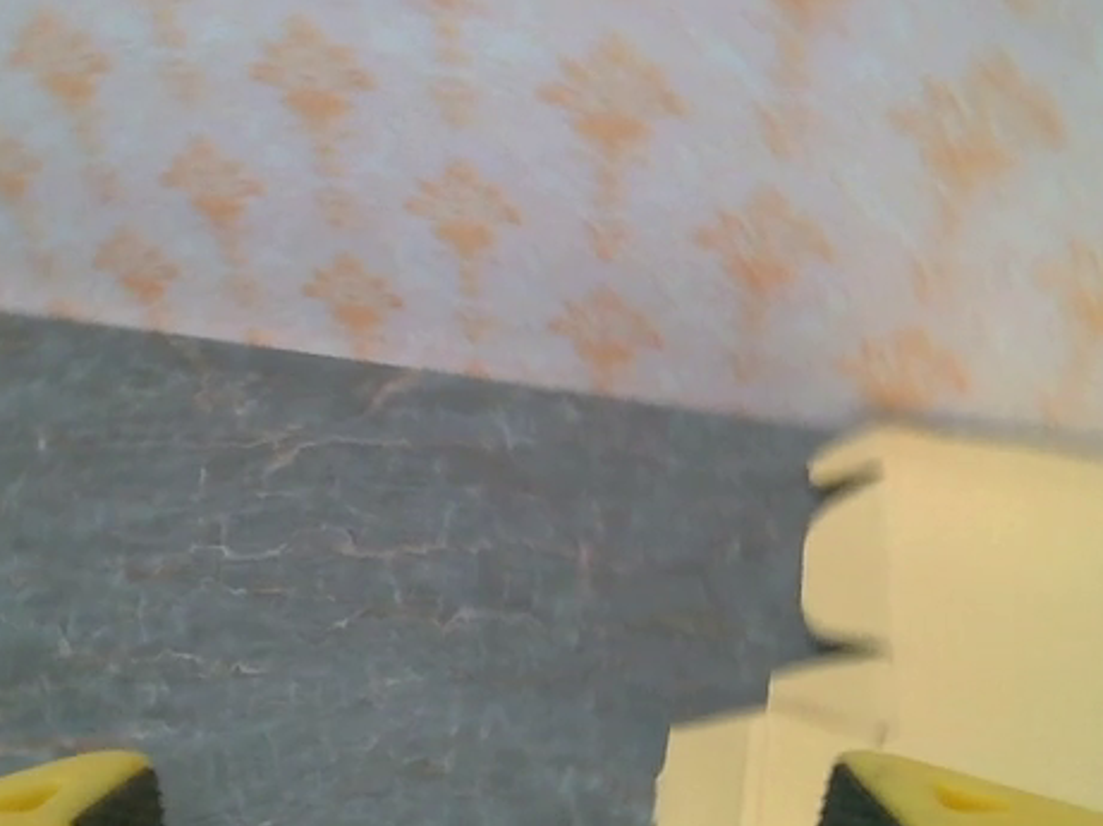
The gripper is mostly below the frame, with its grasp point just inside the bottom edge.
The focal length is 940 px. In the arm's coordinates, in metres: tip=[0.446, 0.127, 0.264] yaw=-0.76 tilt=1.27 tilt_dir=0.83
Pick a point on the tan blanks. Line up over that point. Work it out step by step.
Tan blanks: at (1006, 666)
Spot straight below the gripper: below the image
Gap right in the image ≈ 0.172 m
Gap up in the image ≈ 0.148 m
Image right, in the arm's axes = (cos(yaw), sin(yaw)) = (cos(-0.76), sin(-0.76)) = (0.725, -0.689)
Image up, in the arm's axes = (-sin(yaw), cos(yaw)) = (0.689, 0.725)
Move = gap right × image right + gap up × image up = 0.172 × (0.725, -0.689) + 0.148 × (0.689, 0.725) = (0.227, -0.011) m
Target = tip + move = (0.446, 0.127) + (0.227, -0.011) = (0.673, 0.116) m
Length of the move = √(0.227² + (-0.011)²) = 0.227 m
Already lined up (within 0.02 m)? 0.227 ≥ 0.02, so no
